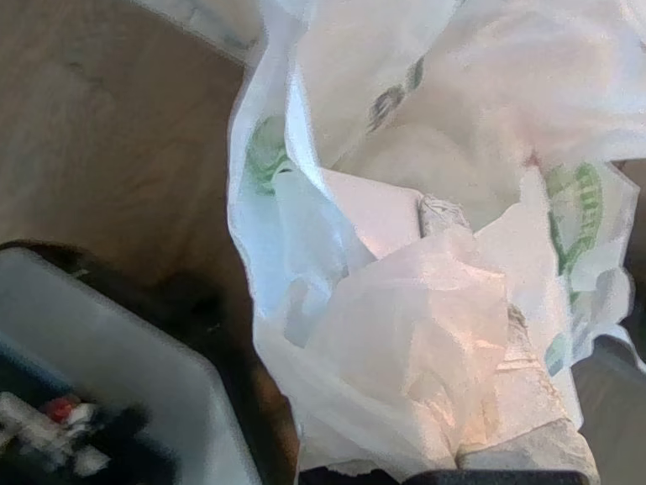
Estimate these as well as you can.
Q1. distance camera the spot at (197,329)
A1. 57.0 cm

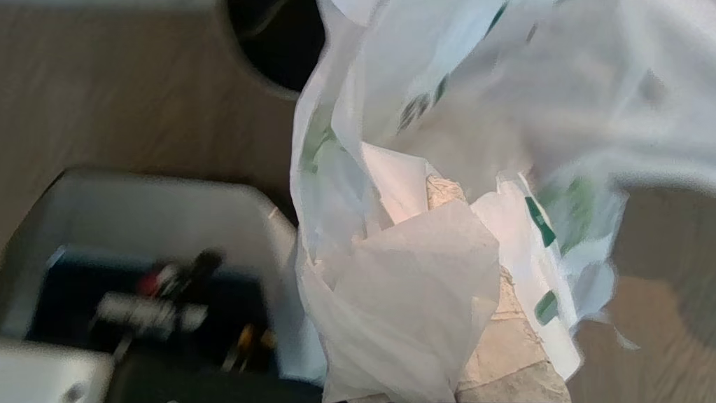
Q2. distance camera the spot at (213,263)
A2. 52.8 cm

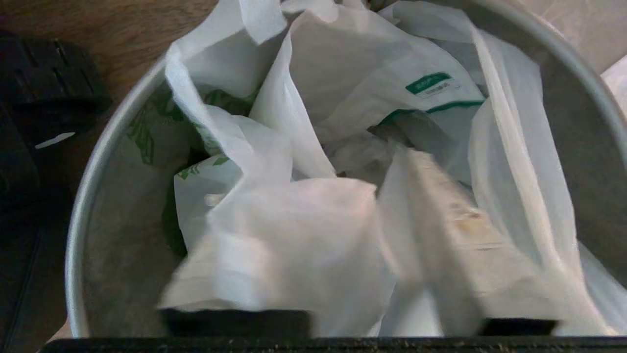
Q3. distance camera the spot at (34,157)
A3. 19.9 cm

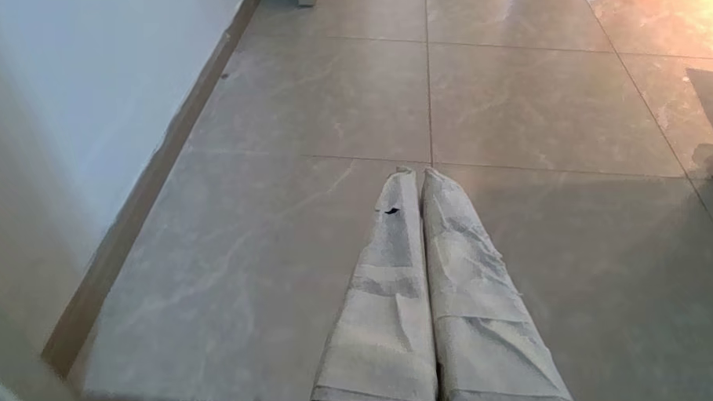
Q4. distance camera the spot at (143,104)
A4. 106.0 cm

